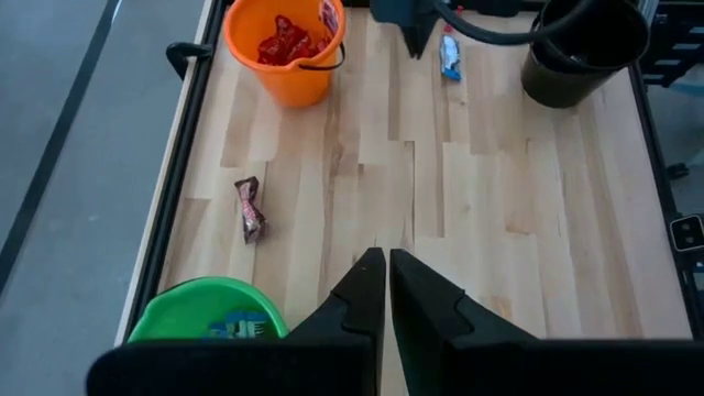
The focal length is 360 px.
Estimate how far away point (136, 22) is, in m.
1.78
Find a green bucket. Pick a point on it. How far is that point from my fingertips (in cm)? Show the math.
Where the fingertips would meet: pixel (388, 263), depth ≈ 11.0 cm
Green bucket: pixel (194, 306), depth ≈ 39.9 cm
Forward = object depth − fingertip depth = 39.9 − 11.0 = 28.9 cm
Right of the fingertips ≈ -19.1 cm
Down from the fingertips ≈ 9.9 cm
Straight-line distance = √(forward² + right² + down²) = √(28.9² + (-19.1)² + 9.9²) = 36.0 cm
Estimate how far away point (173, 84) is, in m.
1.63
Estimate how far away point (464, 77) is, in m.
0.60
